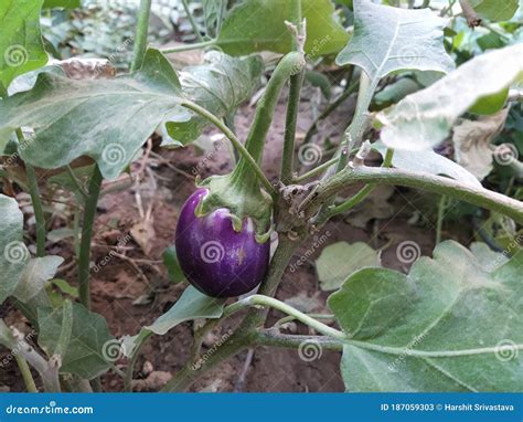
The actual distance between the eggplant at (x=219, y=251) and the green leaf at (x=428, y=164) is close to 6.5 inches.
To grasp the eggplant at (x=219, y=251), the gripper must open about 2.4 inches.
